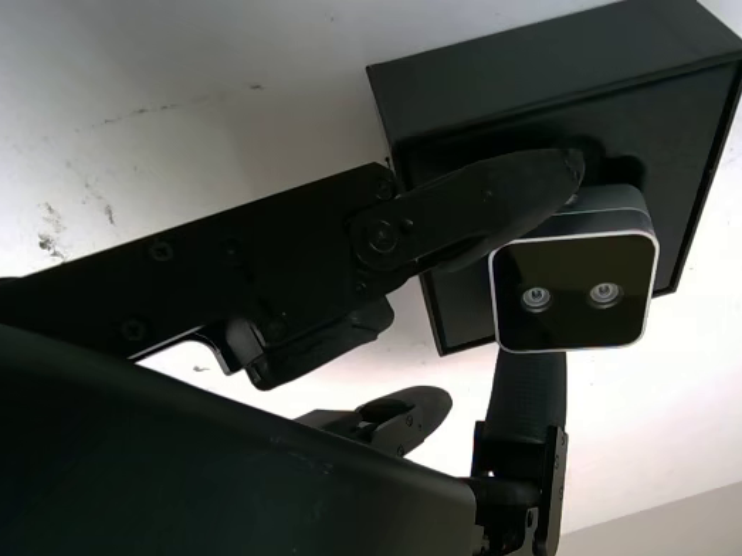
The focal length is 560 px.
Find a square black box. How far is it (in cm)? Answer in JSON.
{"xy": [566, 112], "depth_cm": 12.2}
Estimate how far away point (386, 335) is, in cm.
23.2
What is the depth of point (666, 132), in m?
0.13
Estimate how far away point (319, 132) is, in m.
0.15
